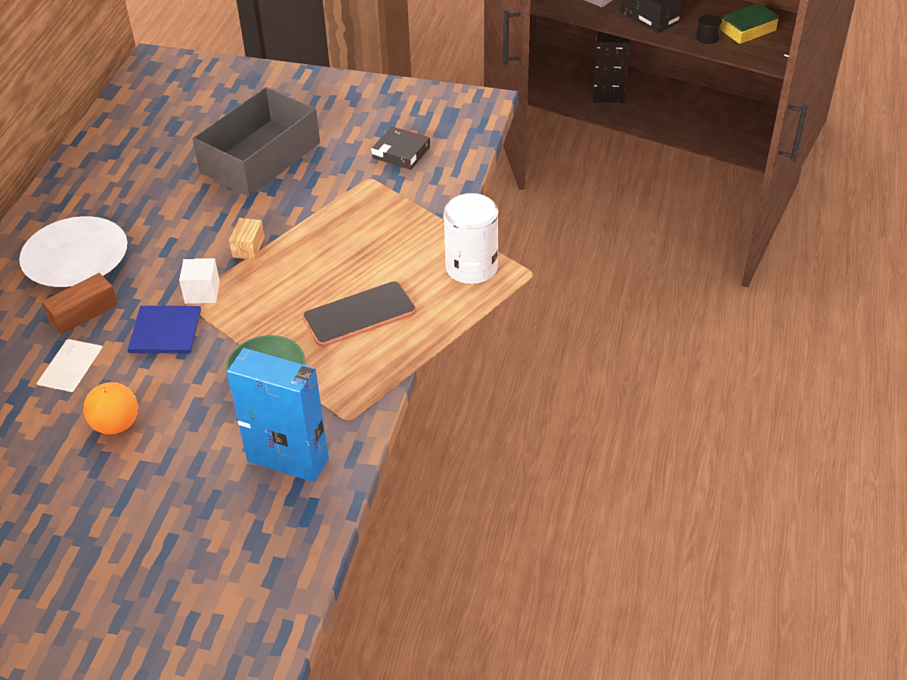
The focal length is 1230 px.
- Along the viewing direction, how far away is the card at (69, 365)? [m]
= 1.63
- As seen in the photo, which lies farther from the camera: the point at (714, 354) or the plate at (72, 251)?
= point at (714, 354)
- How far from the point at (329, 309) is the tile at (165, 329)? [m]
= 0.22
- distance from camera to the tile at (165, 329)? [m]
= 1.66
- From where this photo was taken, how far away is the phone at (358, 313)? [m]
= 1.68
